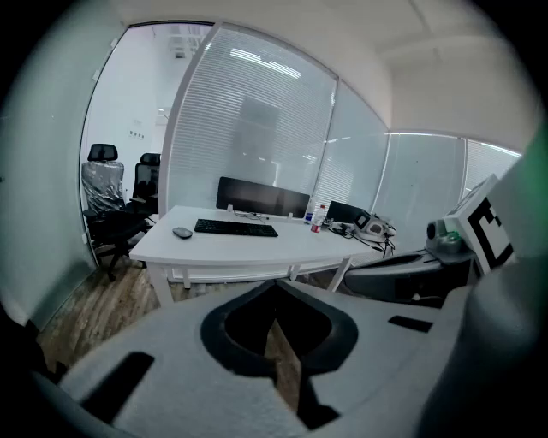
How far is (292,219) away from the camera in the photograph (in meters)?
1.19

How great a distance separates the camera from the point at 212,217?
30.50 inches

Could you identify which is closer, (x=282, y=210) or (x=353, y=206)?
(x=282, y=210)

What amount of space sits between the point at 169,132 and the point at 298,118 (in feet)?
3.28

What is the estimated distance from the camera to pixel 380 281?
8.9 centimetres

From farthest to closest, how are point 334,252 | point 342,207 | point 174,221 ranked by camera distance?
1. point 342,207
2. point 334,252
3. point 174,221

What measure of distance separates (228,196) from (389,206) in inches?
91.66

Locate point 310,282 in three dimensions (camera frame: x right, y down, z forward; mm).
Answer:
(470, 831, 1532)

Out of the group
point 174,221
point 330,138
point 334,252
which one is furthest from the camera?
point 330,138

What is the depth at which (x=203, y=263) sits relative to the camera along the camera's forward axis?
40.5 centimetres

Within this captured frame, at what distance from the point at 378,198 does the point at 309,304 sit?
2.32 metres

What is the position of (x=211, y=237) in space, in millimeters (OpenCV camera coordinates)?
(-289, 87, 556)

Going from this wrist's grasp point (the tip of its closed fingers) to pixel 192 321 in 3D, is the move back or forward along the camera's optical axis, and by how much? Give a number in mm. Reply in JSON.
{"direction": "back", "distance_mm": 64}

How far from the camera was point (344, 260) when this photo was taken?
0.93 metres

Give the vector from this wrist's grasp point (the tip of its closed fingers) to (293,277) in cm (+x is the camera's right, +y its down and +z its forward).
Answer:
(22.5, 66.2, 135.9)

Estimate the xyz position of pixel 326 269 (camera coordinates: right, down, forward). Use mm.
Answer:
(818, 787, 1848)

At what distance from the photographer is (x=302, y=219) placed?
125.7 centimetres

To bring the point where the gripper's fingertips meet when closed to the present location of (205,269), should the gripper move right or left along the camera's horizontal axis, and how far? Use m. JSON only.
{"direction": "left", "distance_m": 0.257}

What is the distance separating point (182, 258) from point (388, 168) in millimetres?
2576

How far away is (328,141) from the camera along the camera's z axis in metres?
1.10

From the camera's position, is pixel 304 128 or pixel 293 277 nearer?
pixel 304 128

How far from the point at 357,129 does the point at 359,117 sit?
0.565 ft

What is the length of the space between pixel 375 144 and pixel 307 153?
3.973ft

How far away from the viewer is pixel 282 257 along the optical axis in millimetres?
548

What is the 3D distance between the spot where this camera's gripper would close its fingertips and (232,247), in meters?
0.46

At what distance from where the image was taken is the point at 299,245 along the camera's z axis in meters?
0.69

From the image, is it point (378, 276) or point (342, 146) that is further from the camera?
point (342, 146)
